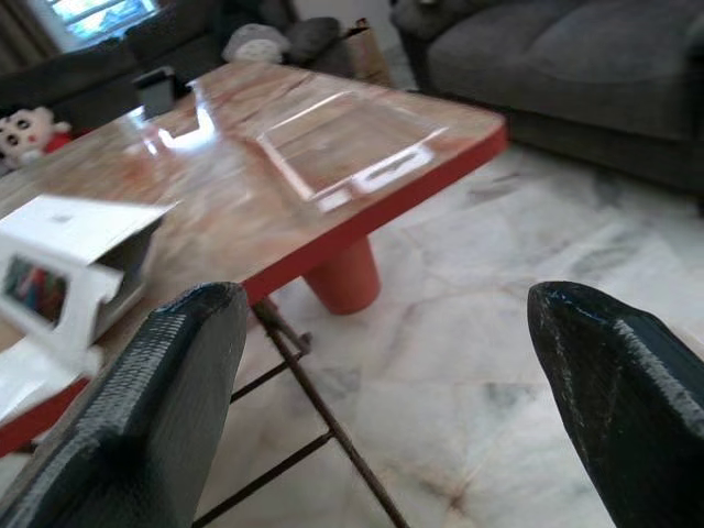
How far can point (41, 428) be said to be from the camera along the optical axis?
249 mm

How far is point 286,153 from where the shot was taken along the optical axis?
1.330 ft

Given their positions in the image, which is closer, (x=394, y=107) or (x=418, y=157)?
(x=418, y=157)

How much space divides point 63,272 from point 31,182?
0.608 m

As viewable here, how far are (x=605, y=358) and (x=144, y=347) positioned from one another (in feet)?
0.235

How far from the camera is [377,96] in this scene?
1.407 feet

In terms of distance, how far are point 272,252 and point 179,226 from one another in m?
0.131

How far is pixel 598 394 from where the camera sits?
7.4 centimetres

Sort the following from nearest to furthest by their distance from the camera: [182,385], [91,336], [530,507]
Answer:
[182,385] → [91,336] → [530,507]

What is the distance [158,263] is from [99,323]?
0.257ft

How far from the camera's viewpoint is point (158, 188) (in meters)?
0.467

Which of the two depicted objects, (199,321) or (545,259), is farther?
(545,259)

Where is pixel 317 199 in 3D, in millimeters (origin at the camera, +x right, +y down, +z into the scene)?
(-25, -46, 310)

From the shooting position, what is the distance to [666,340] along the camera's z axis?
65 millimetres

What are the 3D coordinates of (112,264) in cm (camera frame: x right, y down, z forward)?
(-14.9, -0.1, 27.5)

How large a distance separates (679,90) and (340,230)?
99.4 cm

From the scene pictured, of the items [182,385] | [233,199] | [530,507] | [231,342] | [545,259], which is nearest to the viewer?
[182,385]

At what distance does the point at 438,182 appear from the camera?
0.298 metres

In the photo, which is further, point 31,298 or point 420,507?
point 420,507

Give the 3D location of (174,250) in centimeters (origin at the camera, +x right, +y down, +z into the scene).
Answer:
(-13.6, -1.2, 33.8)

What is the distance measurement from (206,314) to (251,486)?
2.808 feet

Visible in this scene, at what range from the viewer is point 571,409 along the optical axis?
8.5 cm

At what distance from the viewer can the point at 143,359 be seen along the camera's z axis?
0.064 metres
